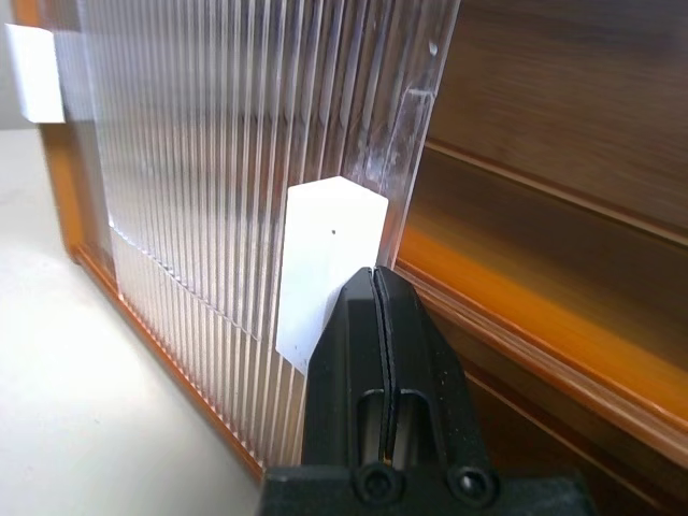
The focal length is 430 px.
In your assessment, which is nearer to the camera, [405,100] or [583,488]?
[583,488]

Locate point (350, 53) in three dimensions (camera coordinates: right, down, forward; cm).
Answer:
(0.3, -4.8, 9.9)

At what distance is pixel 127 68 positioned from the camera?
17.6cm

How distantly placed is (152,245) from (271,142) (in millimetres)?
107

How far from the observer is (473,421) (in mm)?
67

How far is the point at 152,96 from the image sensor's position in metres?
0.166

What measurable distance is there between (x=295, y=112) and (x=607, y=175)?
86 millimetres

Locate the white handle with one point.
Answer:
[324, 258]

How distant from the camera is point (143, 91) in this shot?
170 mm

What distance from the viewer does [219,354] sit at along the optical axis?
7.95 inches

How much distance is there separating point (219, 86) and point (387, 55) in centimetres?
6.5

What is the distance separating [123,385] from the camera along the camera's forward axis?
0.244 meters

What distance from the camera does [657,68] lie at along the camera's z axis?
104mm

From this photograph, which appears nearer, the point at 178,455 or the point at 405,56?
the point at 405,56

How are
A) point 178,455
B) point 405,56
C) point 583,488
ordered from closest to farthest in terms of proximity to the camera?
point 583,488, point 405,56, point 178,455

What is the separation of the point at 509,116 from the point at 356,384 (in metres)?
0.096

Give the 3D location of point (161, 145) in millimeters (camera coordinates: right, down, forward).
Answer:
(-71, -45, 170)

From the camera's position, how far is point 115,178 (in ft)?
0.704
